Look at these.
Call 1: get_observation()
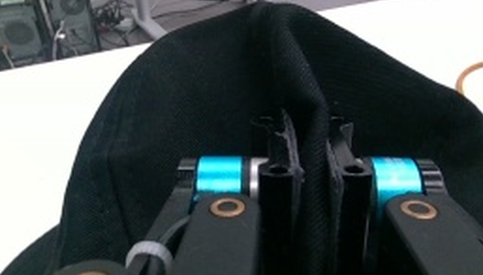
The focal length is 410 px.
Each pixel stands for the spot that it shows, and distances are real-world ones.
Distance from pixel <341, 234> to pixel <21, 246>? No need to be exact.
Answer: 22 centimetres
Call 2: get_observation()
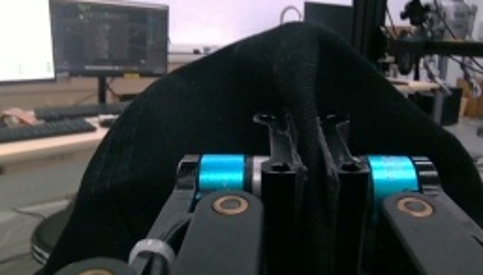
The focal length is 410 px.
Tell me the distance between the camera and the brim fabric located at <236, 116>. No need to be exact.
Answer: 13 centimetres
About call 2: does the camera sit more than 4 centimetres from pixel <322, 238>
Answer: yes
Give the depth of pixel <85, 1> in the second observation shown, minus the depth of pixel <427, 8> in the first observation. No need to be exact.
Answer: 114 centimetres
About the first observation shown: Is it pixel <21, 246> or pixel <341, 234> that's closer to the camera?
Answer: pixel <341, 234>
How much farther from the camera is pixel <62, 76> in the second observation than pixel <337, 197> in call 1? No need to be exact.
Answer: 160 centimetres
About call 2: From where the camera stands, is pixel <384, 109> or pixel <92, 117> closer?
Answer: pixel <384, 109>
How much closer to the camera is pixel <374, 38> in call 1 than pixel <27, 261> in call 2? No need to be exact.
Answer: 136 centimetres
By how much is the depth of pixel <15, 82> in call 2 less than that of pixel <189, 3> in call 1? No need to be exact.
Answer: 64 centimetres
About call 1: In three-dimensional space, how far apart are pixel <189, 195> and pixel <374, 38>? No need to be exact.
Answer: 41 centimetres
